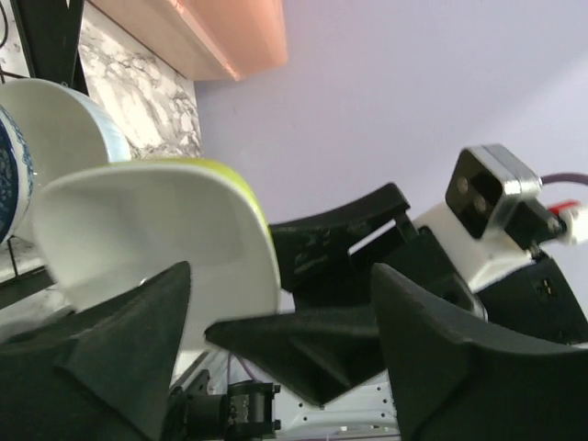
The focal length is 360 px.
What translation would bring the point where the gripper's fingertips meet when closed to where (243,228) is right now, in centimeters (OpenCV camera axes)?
(-1.6, -1.7, 0.7)

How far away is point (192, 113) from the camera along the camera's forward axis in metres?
0.756

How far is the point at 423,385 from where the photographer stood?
89mm

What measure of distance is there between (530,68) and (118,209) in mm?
843

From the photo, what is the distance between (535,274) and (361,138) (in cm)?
58.7

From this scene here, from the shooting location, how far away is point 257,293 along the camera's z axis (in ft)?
0.569

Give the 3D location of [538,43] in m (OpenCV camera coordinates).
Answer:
(0.482, -0.361, 0.709)

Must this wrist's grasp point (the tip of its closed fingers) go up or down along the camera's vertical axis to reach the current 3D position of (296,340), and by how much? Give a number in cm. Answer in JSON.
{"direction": "down", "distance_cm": 3.6}

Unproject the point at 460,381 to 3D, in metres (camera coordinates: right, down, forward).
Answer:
(0.031, 0.030, 0.068)

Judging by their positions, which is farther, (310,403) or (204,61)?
(204,61)

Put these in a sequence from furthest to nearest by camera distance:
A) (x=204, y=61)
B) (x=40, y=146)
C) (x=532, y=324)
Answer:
1. (x=204, y=61)
2. (x=40, y=146)
3. (x=532, y=324)

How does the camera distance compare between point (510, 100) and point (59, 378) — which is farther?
point (510, 100)

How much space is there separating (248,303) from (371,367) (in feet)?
0.233

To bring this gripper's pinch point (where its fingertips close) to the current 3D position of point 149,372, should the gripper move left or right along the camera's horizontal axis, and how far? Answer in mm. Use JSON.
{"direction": "left", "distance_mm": 37}

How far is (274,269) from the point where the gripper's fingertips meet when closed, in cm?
1.7

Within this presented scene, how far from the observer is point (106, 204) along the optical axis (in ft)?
0.487

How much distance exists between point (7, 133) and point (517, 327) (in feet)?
1.005

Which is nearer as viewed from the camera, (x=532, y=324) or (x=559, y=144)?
(x=532, y=324)

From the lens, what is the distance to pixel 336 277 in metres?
0.234

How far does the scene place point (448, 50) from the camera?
0.737 metres

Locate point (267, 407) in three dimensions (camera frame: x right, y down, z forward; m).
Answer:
(-0.041, 0.258, 0.507)

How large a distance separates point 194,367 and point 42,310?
33.4 centimetres

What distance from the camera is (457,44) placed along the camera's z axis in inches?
28.88

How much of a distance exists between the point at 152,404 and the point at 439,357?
84 mm

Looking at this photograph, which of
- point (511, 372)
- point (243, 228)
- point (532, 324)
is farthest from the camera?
point (532, 324)

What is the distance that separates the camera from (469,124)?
2.441ft

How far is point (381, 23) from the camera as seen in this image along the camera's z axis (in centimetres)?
75.3
